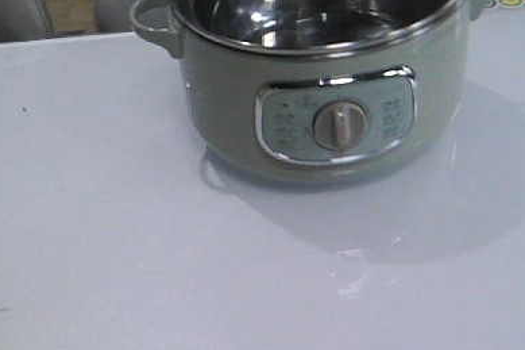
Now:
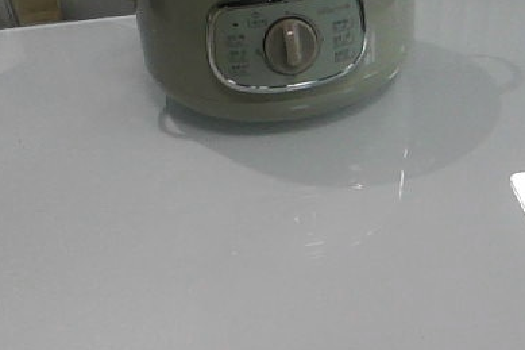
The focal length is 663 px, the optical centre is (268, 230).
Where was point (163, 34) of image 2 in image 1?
[210, 99]
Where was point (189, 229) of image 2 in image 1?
[233, 309]
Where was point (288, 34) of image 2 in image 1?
[338, 116]
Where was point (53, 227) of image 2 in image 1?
[100, 297]
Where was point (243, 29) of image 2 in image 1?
[293, 109]
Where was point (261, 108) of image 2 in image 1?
[305, 176]
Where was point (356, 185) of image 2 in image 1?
[399, 266]
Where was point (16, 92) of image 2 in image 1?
[56, 124]
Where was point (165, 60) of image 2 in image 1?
[210, 120]
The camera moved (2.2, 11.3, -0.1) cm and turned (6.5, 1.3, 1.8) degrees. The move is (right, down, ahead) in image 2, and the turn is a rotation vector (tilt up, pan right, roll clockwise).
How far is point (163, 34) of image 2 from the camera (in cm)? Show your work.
In image 1: (210, 99)
Lens distortion: small
With the camera's turn undone = (210, 99) rotated by (-6.5, -1.3, -1.8) degrees = (193, 178)
Disparity in y = 178 - 34 = 144 px
Pixels from centre = 178 - 230 = -52 px
Depth = (focal length · move down - pixels from centre · move ahead) / disparity = (663 · 11.3 - (-52) · (-0.1)) / 144 = (7491.9 - 5.2) / 144 = 7486.7 / 144 = 52.0 cm
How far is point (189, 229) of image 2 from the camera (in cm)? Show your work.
In image 1: (233, 309)
Lens distortion: small
With the camera's turn undone = (233, 309) rotated by (-6.5, -1.3, -1.8) degrees = (221, 388)
Disparity in y = 388 - 229 = 159 px
Pixels from centre = 388 - 230 = 158 px
Depth = (focal length · move down - pixels from centre · move ahead) / disparity = (663 · 11.3 - 158 · (-0.1)) / 159 = (7491.9 - (-15.8)) / 159 = 7507.7 / 159 = 47.2 cm
